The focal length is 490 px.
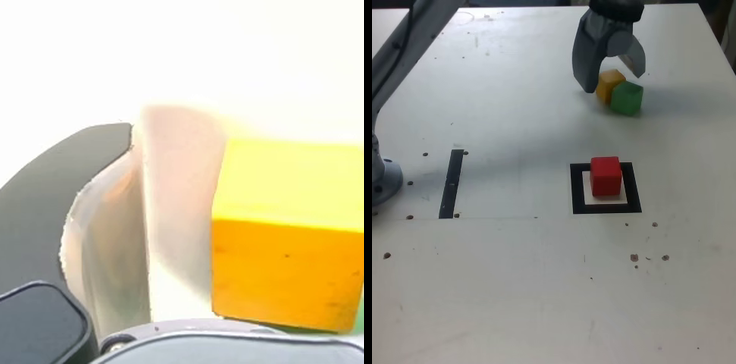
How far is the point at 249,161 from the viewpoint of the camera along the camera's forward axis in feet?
0.480

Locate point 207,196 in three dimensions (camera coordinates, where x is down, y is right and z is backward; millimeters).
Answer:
(5, 9, -174)

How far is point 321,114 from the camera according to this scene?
14.8 centimetres

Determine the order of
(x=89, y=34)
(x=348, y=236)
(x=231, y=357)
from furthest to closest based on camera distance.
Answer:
(x=89, y=34) > (x=348, y=236) > (x=231, y=357)

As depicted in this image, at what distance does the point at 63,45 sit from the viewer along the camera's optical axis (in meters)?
0.151

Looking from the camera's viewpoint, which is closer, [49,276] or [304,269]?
[49,276]

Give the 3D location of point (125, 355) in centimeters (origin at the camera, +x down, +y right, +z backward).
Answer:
(2.1, -0.7, -5.9)

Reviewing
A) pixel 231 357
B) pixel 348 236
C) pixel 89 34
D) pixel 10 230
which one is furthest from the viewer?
pixel 89 34

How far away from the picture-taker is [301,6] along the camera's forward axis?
0.132 meters

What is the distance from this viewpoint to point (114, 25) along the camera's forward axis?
14.4 centimetres

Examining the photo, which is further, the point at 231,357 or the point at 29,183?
the point at 29,183

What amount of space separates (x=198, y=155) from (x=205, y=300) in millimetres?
72

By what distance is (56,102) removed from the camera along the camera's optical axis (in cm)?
16.4

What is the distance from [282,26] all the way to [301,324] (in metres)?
0.084

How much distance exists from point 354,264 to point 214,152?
0.188 feet

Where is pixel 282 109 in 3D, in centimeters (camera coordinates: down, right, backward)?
(-2.2, 3.0, -15.0)

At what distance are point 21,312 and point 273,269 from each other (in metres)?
0.081

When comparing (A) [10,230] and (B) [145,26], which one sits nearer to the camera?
(A) [10,230]

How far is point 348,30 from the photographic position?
0.133 meters

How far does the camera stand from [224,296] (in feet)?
0.467

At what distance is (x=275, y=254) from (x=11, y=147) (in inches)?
4.21

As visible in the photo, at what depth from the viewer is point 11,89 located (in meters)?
0.164
